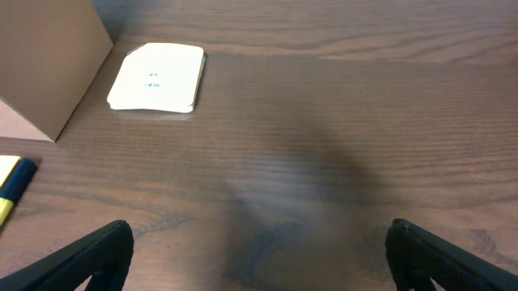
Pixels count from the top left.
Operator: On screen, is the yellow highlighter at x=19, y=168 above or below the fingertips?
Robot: Above.
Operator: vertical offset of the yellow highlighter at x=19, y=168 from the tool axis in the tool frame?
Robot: Down 3.0 centimeters.
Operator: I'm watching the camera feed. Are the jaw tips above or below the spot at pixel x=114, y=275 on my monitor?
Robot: Above.
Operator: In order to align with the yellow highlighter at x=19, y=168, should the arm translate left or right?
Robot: left
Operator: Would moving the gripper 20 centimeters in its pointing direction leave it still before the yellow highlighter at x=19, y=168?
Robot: No.
